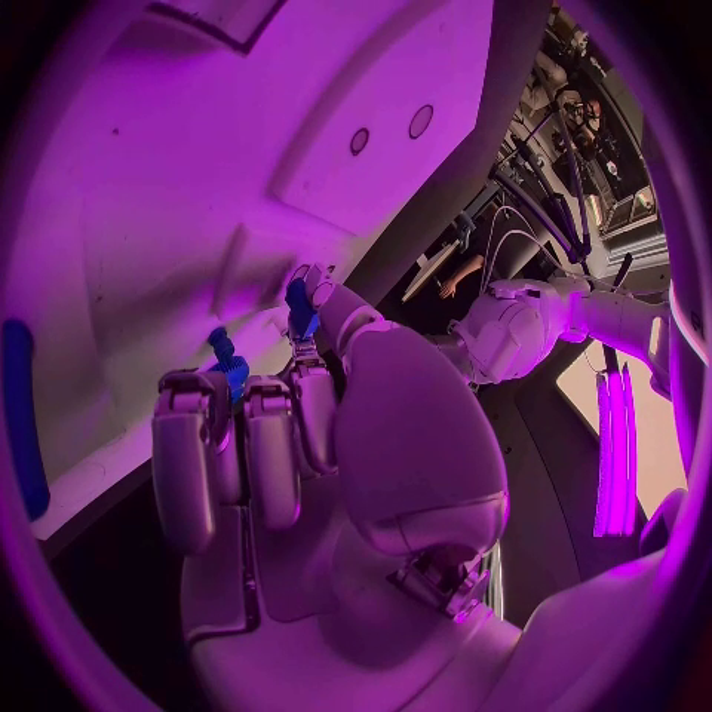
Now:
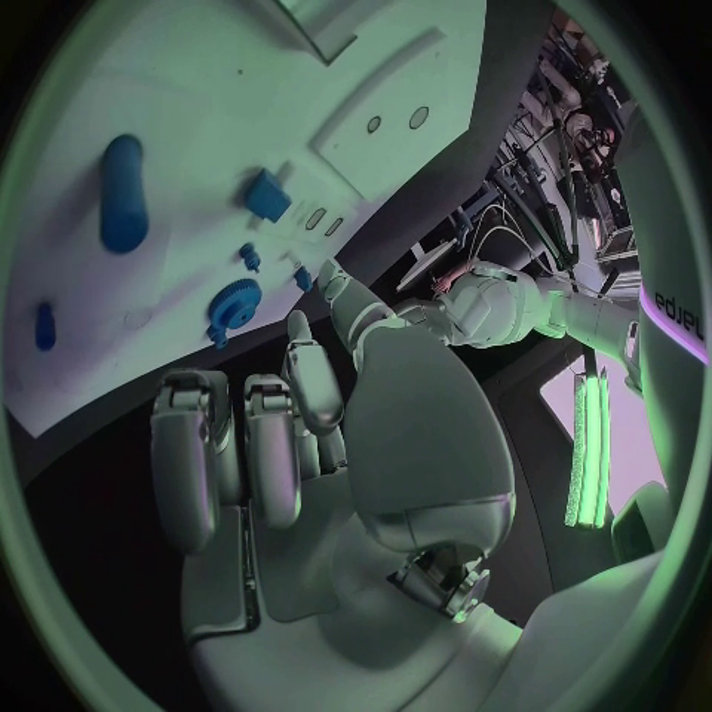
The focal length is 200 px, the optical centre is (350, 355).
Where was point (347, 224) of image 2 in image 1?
[341, 269]
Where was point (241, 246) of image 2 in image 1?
[209, 334]
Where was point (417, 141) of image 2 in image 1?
[419, 152]
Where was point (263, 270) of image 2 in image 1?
[246, 343]
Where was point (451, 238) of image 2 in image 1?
[453, 240]
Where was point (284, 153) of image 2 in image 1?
[230, 216]
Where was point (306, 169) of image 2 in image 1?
[270, 226]
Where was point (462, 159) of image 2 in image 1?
[465, 163]
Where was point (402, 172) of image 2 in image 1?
[402, 193]
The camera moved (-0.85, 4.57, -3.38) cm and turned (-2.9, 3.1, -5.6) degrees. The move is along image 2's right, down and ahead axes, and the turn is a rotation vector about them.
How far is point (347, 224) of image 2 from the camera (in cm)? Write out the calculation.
In image 1: (341, 269)
Lens distortion: too large to triangulate
Estimated depth ~ 21.7 cm
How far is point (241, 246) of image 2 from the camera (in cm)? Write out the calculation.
In image 1: (209, 334)
Lens distortion: too large to triangulate
Estimated depth ~ 14.1 cm
